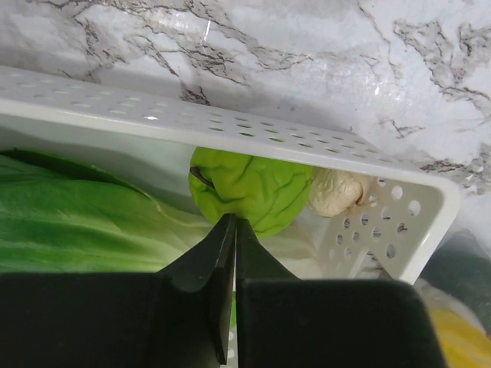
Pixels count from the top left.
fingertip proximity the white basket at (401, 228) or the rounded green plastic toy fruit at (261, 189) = The rounded green plastic toy fruit.
